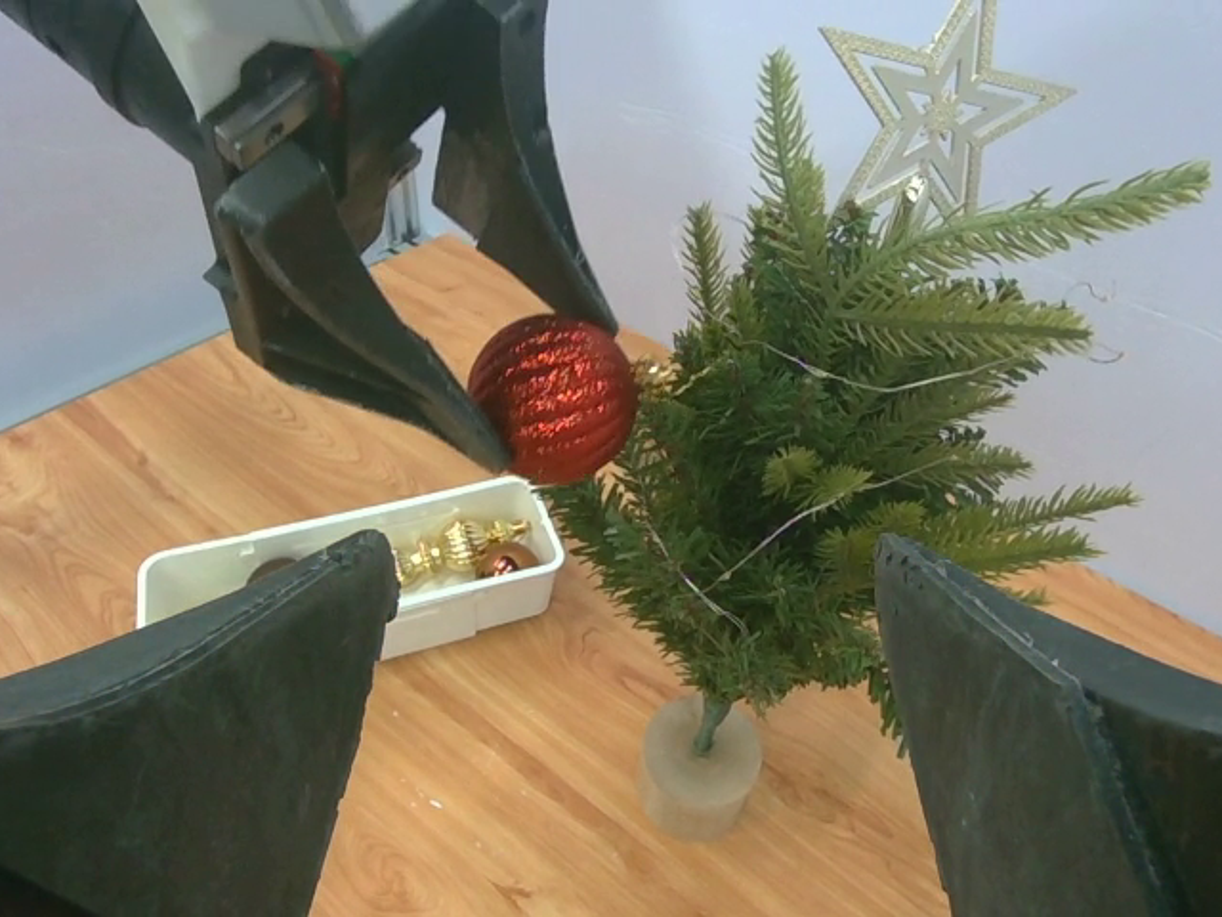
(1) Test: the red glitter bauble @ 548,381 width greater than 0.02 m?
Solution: yes
